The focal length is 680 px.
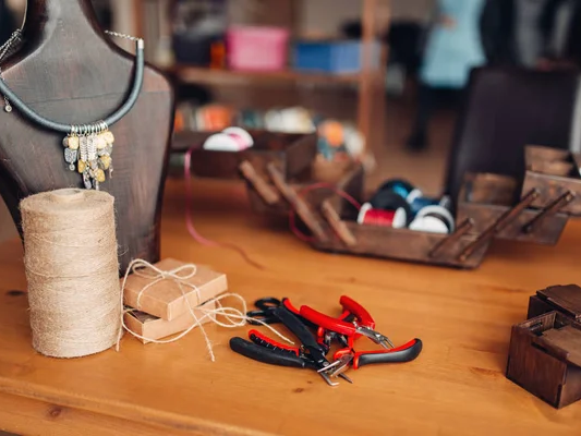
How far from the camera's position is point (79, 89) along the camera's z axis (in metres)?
1.03

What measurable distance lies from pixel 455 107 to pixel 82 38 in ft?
22.8

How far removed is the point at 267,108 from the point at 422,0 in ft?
9.50

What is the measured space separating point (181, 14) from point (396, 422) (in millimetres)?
4212

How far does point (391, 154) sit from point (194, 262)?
4297 millimetres

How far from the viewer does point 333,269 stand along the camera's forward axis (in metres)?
1.21

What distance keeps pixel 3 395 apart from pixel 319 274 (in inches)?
21.2

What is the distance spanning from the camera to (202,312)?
0.99 meters

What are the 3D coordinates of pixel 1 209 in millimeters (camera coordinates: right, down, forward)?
(-1554, -44, 3706)

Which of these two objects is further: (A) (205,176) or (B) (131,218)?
(A) (205,176)

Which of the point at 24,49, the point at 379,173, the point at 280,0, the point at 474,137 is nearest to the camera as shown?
the point at 24,49

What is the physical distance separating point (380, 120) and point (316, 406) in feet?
13.4

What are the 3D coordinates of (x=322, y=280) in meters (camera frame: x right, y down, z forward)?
(0.05, 0.11, 1.17)

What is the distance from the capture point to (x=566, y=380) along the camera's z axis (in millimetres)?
781

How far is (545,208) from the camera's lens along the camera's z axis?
112cm

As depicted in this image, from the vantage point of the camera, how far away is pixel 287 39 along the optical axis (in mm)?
3919

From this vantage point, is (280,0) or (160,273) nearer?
(160,273)

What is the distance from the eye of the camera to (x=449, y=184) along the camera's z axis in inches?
74.2

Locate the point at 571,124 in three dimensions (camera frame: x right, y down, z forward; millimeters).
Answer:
(734, -243, 1765)

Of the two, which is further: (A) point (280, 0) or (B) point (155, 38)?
(A) point (280, 0)

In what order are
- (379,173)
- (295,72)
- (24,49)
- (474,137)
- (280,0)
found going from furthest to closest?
(280,0), (379,173), (295,72), (474,137), (24,49)

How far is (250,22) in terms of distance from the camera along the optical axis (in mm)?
8075

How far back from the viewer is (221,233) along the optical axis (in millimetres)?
1415
